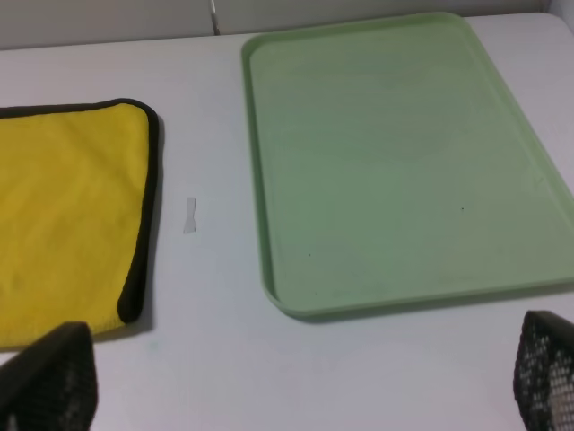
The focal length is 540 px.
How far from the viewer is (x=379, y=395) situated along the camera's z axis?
382mm

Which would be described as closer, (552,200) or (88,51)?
(552,200)

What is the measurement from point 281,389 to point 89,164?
29.2 cm

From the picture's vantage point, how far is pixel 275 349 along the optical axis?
0.41 meters

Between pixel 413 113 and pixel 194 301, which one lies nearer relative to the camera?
pixel 194 301

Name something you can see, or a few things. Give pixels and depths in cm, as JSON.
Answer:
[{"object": "tray", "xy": [395, 162], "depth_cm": 52.5}]

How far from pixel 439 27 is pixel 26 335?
0.56 m

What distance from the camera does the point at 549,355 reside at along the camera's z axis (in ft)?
0.33

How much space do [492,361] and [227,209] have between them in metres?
0.25

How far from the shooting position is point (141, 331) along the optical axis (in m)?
0.42

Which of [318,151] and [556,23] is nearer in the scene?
[318,151]

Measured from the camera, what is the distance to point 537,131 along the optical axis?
21.50 inches

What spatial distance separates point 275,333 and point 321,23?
16.42 inches

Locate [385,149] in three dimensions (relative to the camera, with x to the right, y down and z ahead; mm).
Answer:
(94, -65, 536)

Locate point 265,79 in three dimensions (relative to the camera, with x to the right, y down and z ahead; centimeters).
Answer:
(-2.7, -15.3, 61.4)

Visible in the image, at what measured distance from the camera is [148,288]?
44.5 cm

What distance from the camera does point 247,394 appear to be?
386mm

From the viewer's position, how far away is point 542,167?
0.51 metres
